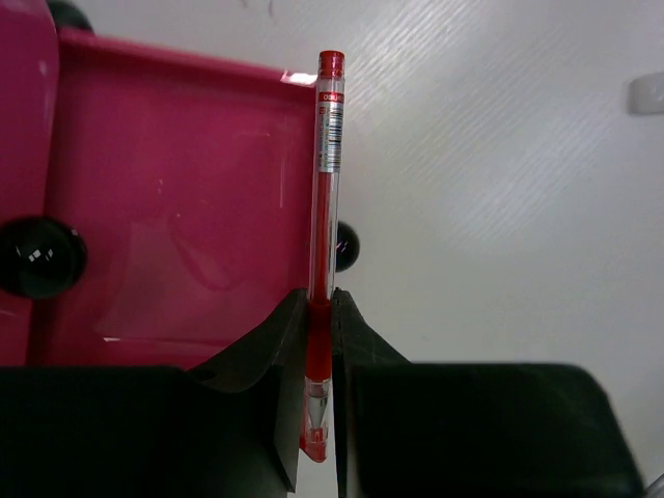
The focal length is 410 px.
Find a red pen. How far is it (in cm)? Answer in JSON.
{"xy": [330, 62], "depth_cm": 12.7}
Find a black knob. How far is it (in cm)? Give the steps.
Pixel: (43, 251)
Endpoints: (43, 217), (43, 298)
Apparent size = 298 - 217 = 81 px
Actual size ~ 2.9 cm
Distance from the camera = focal length * actual size / apparent size = 410 * 2.9 / 81 = 14.7 cm
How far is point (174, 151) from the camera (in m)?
0.220
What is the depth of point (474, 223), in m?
0.264
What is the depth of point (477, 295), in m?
0.276
